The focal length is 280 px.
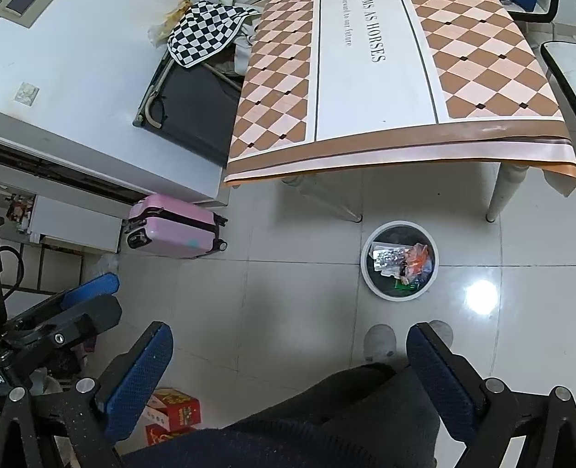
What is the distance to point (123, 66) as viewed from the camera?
1000 millimetres

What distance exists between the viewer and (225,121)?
137.8 centimetres

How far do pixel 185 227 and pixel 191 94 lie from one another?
66.7 centimetres

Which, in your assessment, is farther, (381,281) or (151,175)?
(151,175)

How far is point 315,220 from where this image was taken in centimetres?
127.0

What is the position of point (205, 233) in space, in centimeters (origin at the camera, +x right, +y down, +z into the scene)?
(-43.5, -0.5, 144.7)

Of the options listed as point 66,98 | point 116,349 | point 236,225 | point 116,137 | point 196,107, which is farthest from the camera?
point 116,349

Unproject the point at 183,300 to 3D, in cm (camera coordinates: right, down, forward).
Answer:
(-64.2, 40.6, 162.6)

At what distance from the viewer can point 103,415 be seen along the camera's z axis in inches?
2.46

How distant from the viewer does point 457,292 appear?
2.918 ft

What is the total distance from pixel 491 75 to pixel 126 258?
254.7 centimetres

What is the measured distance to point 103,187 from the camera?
1.900 m

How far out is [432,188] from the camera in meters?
1.020

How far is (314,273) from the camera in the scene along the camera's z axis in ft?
3.988

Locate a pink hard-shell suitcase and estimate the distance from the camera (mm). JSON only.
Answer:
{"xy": [174, 225], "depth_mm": 1276}

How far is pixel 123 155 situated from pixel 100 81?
384 millimetres

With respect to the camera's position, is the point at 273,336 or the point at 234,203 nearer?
the point at 273,336

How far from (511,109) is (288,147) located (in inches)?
16.77
